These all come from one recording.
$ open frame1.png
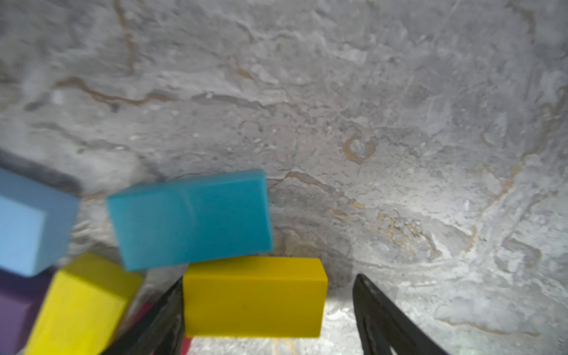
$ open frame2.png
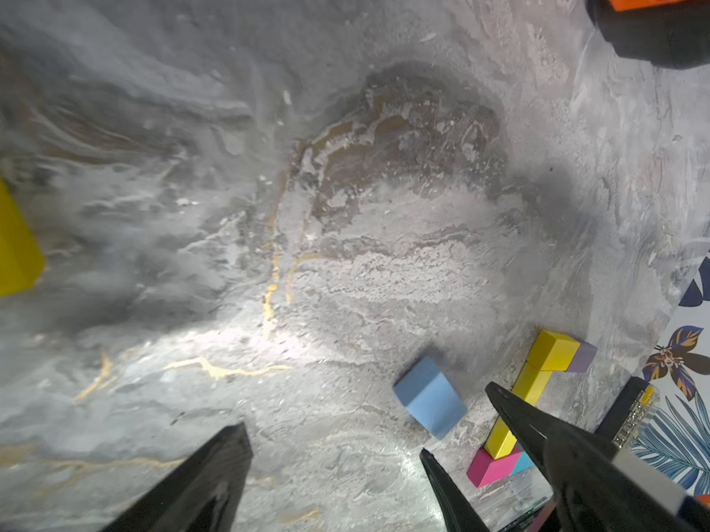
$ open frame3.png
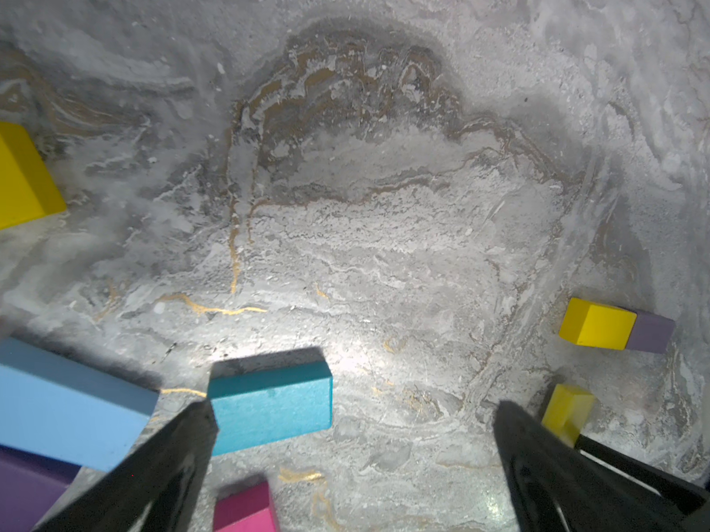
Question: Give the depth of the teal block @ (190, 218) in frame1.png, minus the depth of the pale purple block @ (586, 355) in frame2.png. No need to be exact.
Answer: -25 centimeters

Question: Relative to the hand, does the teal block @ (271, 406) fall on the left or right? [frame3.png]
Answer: left

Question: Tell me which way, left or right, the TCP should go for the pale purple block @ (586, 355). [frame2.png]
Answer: right

